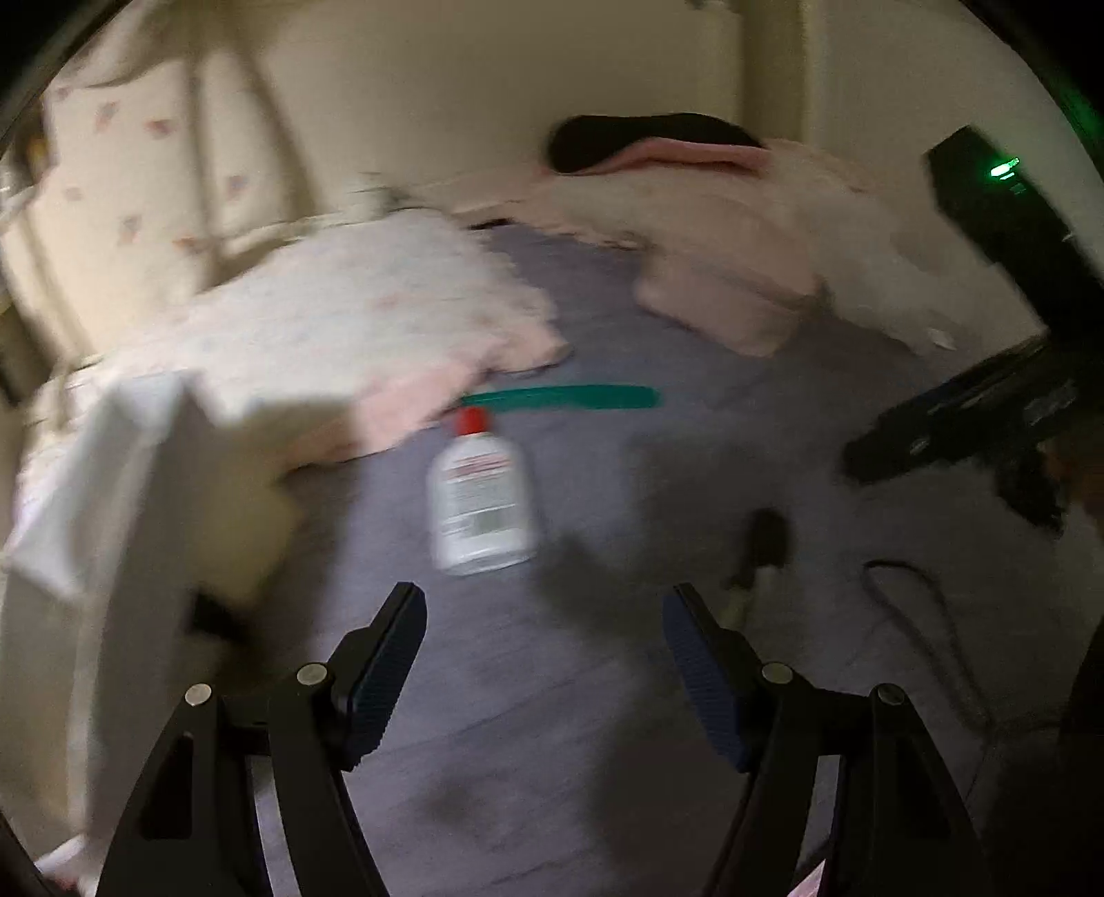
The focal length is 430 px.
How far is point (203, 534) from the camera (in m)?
0.215
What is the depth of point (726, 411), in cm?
33.8
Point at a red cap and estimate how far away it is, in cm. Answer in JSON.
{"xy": [472, 422], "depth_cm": 31.7}
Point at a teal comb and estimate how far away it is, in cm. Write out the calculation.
Location: (566, 399)
Endpoints: (463, 401), (661, 395)
Size in pixels = √((661 − 463)² + (401 − 395)²) = 198 px
True size ≈ 16.5 cm
Distance from the camera = focal length × true size / size in pixels = 430 × 16.5 / 198 = 35.8 cm
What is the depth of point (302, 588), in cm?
24.7
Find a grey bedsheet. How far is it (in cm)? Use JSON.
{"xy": [621, 690], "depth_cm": 21.0}
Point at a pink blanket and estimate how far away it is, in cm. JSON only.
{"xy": [344, 331], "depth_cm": 35.9}
